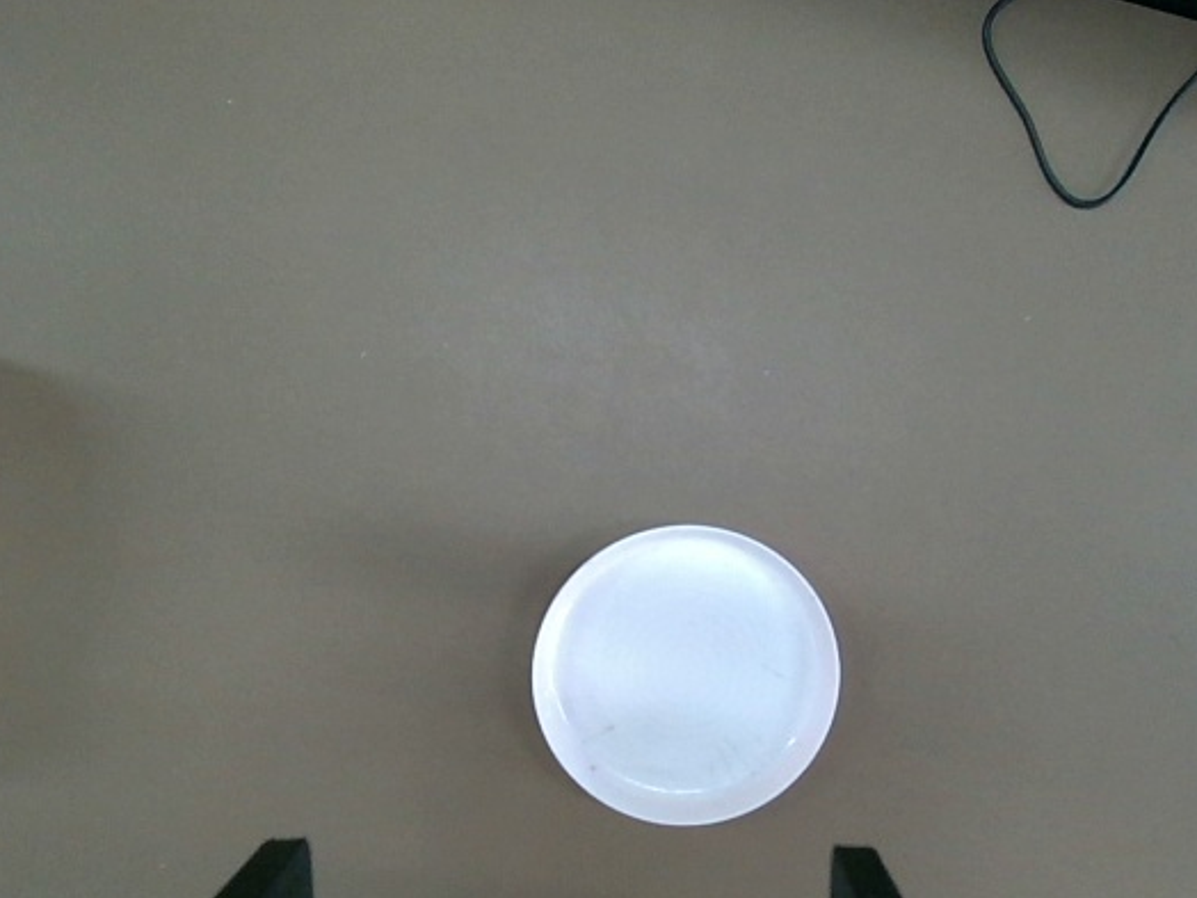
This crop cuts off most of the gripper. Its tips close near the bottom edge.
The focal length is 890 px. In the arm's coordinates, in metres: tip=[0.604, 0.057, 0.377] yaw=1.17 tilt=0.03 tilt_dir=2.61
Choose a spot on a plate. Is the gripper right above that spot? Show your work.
Plate: pixel (686, 661)
Going straight down, the gripper lands at: (612, 591)
Offset right in the picture ≈ 0.045 m
Offset up in the picture ≈ -0.044 m
Picture right, in the arm's axes = (cos(yaw), sin(yaw)) = (cos(1.17), sin(1.17)) = (0.390, 0.921)
Picture up, in the arm's axes = (-sin(yaw), cos(yaw)) = (-0.921, 0.390)
Move = offset right × picture right + offset up × picture up = 0.045 × (0.390, 0.921) + (-0.044) × (-0.921, 0.390) = (0.058, 0.024) m
Target = tip + move = (0.604, 0.057) + (0.058, 0.024) = (0.662, 0.081) m
Length of the move = √(0.058² + 0.024²) = 0.063 m
Lined up (within 0.02 m)? 0.063 ≥ 0.02, so no
